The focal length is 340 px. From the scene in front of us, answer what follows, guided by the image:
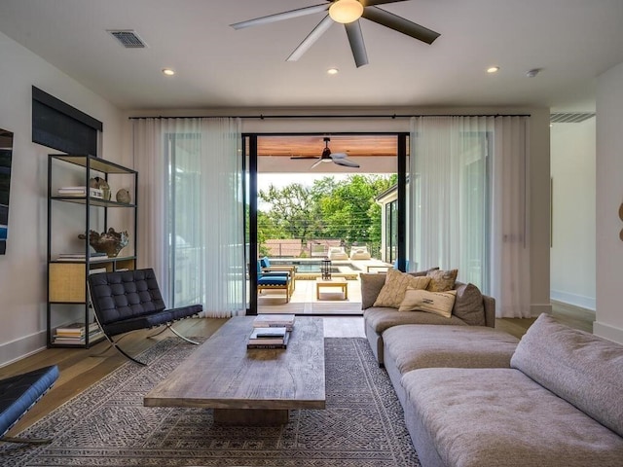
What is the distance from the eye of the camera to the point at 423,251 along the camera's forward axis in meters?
4.59

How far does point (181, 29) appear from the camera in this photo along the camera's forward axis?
2.86 meters

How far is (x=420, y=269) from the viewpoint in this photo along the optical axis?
15.2 ft

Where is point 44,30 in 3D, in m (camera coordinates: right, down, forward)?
(-2.28, -1.73, 2.88)

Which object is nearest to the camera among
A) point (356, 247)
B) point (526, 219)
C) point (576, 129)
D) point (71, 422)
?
point (71, 422)

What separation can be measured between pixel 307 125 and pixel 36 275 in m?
3.56

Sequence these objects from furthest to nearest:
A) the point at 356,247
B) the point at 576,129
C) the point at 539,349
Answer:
the point at 356,247 > the point at 576,129 > the point at 539,349

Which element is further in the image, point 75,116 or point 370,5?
point 75,116

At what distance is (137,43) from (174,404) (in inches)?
121

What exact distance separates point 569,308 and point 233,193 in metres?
5.40

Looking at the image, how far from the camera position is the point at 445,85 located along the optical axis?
3.96 metres

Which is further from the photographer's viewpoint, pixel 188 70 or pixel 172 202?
pixel 172 202

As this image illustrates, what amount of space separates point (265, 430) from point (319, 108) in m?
3.97

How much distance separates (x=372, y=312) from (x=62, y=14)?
3.57 m

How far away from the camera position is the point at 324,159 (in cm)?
595

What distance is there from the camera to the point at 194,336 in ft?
12.6

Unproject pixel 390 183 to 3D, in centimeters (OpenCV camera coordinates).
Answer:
(286, -181, 1220)

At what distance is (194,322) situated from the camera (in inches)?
174

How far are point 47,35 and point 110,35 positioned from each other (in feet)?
1.85

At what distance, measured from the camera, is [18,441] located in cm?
181

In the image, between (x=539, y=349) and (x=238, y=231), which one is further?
(x=238, y=231)

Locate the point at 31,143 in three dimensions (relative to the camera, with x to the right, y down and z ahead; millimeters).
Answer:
(-2696, -867, 3258)

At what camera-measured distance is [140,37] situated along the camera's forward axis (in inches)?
117
